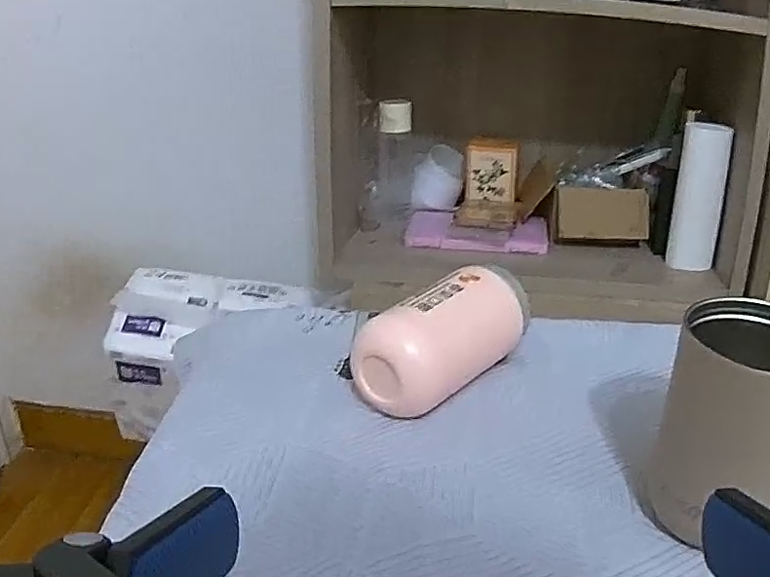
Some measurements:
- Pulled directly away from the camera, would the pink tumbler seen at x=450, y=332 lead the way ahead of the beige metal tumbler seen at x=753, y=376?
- Yes.
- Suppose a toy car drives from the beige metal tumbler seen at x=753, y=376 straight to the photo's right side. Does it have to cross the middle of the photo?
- No.
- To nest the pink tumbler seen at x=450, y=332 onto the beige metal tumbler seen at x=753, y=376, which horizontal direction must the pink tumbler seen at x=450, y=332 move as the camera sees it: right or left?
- Right.
